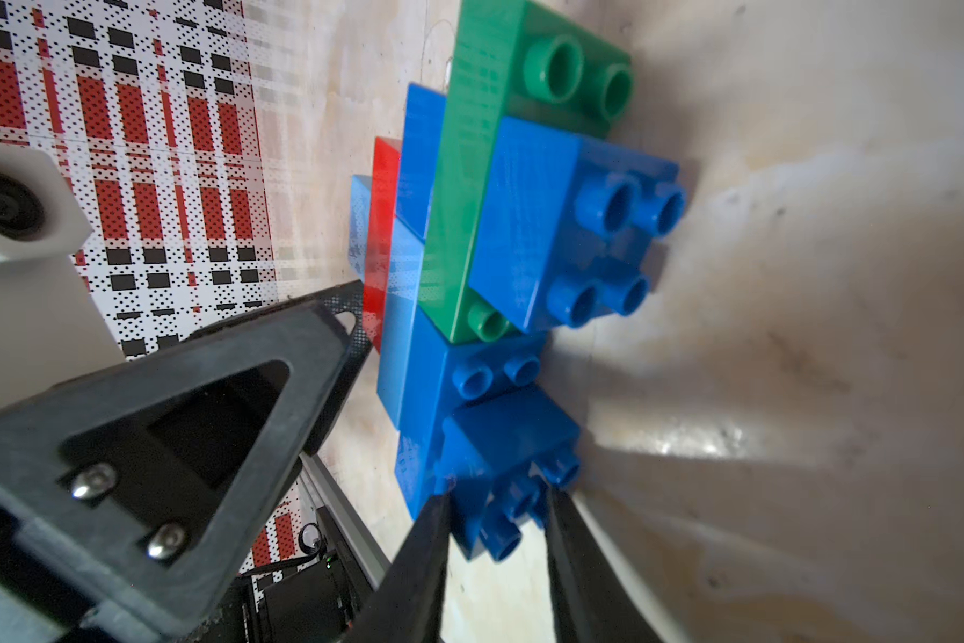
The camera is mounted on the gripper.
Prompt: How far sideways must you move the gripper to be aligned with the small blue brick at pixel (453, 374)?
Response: 1.0 cm left.

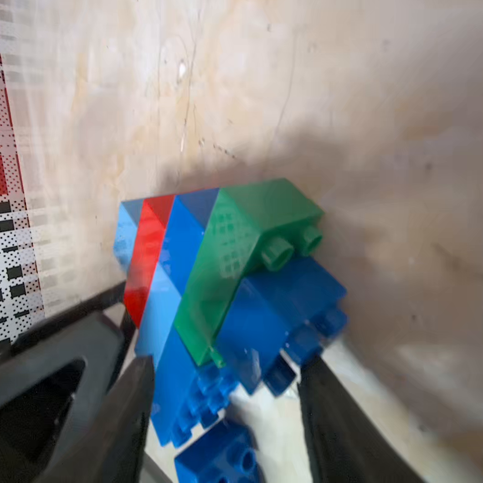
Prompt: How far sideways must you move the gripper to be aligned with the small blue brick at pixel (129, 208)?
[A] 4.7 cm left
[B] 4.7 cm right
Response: [A] 4.7 cm left

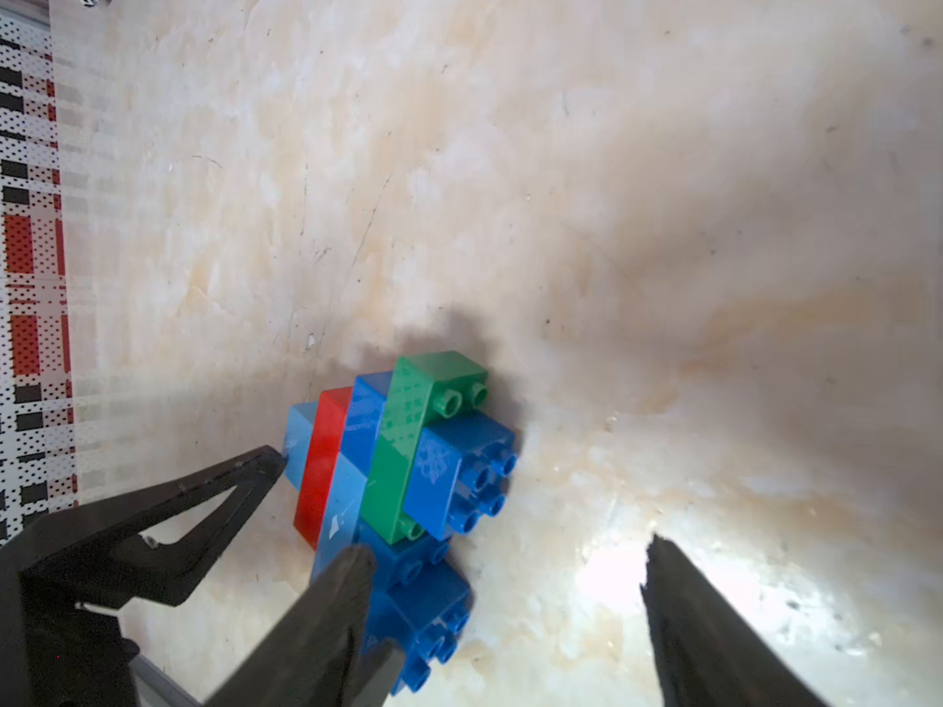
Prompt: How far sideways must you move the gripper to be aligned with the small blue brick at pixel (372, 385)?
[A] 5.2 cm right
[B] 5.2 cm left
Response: [B] 5.2 cm left

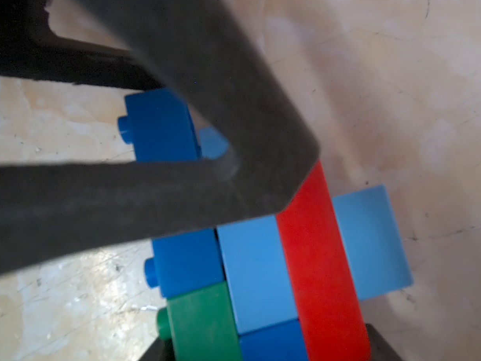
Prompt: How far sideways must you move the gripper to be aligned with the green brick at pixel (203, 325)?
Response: 1.9 cm left.

